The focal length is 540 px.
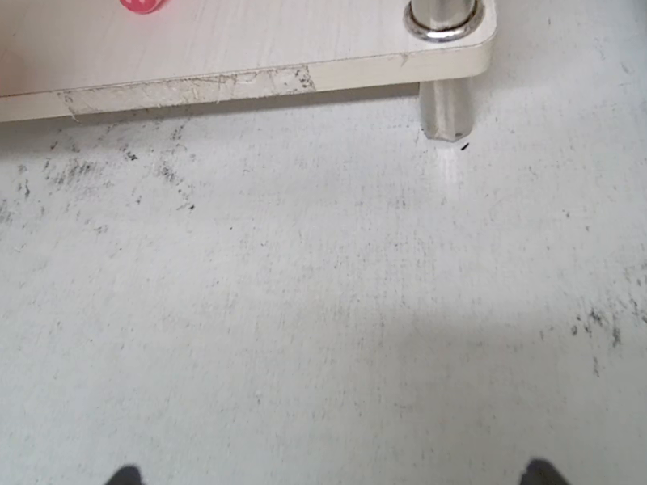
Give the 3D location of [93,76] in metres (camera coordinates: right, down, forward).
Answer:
(-0.110, -0.075, 0.253)

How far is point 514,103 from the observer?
0.893ft

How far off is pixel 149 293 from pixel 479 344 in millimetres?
155

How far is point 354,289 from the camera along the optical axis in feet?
0.80

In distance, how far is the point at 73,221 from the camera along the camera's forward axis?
11.89 inches

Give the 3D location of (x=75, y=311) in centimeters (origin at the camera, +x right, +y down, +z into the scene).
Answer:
(-12.3, 3.1, 27.2)

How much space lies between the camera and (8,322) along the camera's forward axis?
278 millimetres

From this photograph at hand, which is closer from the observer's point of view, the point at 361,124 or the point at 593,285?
the point at 593,285

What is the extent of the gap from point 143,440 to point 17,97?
0.16m

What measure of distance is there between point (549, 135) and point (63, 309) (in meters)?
0.25

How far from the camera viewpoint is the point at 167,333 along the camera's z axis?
0.838 feet

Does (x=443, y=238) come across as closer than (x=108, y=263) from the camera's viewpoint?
Yes

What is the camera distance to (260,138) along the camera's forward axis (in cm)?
30.1

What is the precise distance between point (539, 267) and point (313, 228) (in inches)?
4.04

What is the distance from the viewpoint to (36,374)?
26.0 cm

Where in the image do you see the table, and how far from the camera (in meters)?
(287,301), 0.249 meters

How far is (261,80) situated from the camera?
231 mm

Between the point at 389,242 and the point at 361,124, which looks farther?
the point at 361,124
